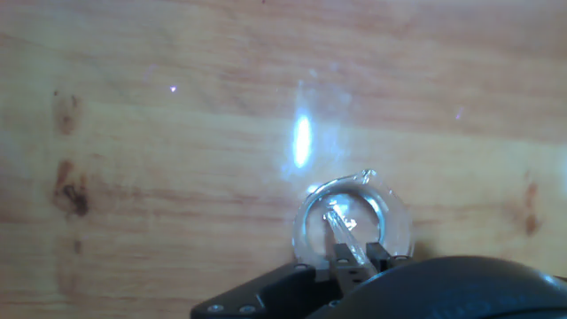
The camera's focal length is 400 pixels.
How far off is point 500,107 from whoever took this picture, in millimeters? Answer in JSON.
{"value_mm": 401}
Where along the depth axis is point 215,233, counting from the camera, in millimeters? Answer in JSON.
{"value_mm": 399}
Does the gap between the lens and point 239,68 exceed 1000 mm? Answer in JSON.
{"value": false}
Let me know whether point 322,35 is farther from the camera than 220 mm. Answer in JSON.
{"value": true}
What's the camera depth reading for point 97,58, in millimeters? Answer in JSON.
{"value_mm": 419}
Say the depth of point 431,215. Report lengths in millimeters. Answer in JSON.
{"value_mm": 393}
